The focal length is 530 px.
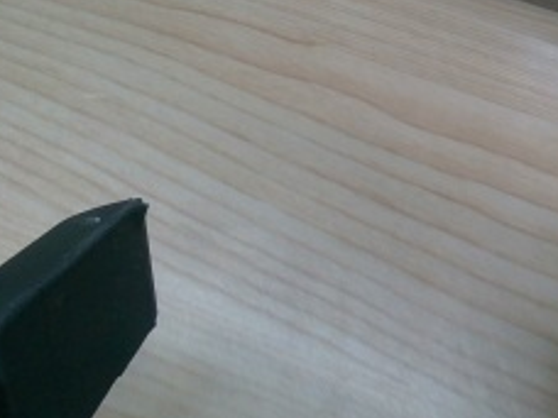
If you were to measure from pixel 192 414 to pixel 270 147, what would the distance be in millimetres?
67

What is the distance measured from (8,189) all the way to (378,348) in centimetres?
9.6

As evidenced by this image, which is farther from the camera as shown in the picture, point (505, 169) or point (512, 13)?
point (512, 13)

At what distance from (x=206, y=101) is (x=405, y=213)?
0.064 metres

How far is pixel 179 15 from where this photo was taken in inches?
6.82

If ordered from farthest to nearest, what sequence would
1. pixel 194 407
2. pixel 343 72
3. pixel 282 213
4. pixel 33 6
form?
pixel 33 6
pixel 343 72
pixel 282 213
pixel 194 407

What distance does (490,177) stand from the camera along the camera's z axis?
131 mm

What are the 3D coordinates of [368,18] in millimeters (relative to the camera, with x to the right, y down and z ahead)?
(29, -63, 169)

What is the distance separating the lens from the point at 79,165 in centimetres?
14.2

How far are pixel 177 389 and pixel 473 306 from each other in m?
0.064

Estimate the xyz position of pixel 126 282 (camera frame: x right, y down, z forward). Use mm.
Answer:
(-22, 11, 83)

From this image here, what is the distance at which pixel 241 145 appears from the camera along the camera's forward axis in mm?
142

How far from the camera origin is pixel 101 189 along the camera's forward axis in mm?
137

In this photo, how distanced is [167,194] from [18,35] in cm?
8.0

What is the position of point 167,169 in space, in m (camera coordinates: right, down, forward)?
(-0.027, -0.010, 0.139)

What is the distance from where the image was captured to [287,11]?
0.172 metres

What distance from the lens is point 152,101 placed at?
6.01 inches

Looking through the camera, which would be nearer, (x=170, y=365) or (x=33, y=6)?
(x=170, y=365)

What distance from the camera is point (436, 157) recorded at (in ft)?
0.447

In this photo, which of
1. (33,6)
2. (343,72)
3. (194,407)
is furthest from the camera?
(33,6)

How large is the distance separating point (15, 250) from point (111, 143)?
34 mm

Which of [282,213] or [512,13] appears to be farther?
[512,13]

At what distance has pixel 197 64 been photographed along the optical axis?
0.160 m
